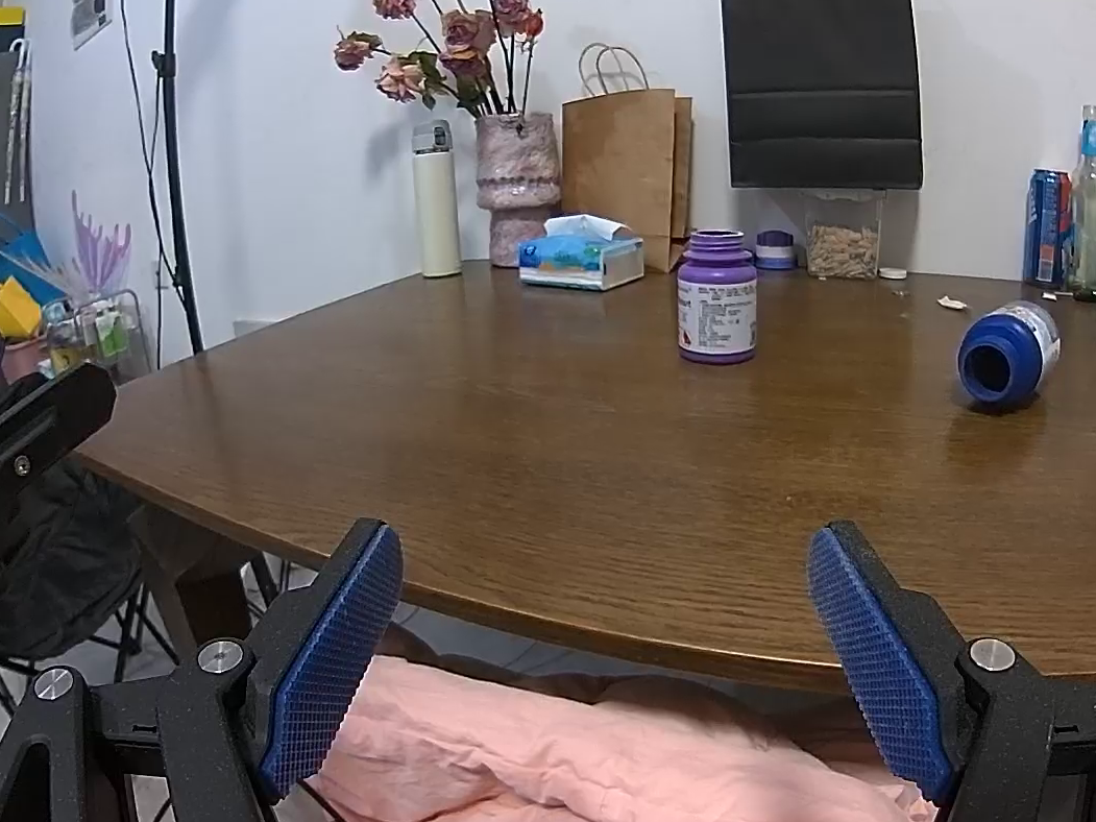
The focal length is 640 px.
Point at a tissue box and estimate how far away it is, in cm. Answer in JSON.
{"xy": [564, 262], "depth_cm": 78.7}
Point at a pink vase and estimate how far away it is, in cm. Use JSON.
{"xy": [518, 163], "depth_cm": 91.7}
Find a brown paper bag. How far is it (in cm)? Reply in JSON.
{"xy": [623, 140], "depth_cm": 89.5}
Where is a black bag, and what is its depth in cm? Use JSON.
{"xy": [820, 26], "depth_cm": 70.0}
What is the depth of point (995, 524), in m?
0.255
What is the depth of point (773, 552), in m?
0.259
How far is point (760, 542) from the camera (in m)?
0.266
